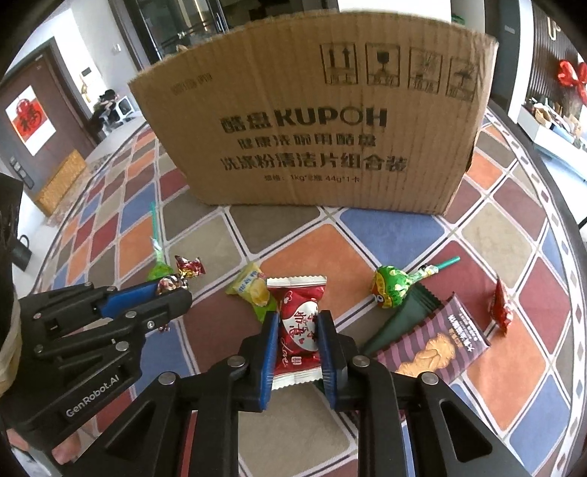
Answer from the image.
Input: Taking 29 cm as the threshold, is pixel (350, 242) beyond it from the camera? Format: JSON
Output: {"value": false}
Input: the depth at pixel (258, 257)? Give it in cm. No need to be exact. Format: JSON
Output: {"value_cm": 18}
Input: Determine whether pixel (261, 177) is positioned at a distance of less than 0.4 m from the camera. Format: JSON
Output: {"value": true}
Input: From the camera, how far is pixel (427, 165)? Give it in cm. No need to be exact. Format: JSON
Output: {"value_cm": 13}
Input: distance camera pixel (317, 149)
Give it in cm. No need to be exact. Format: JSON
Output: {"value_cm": 14}
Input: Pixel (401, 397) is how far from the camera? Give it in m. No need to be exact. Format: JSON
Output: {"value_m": 0.06}
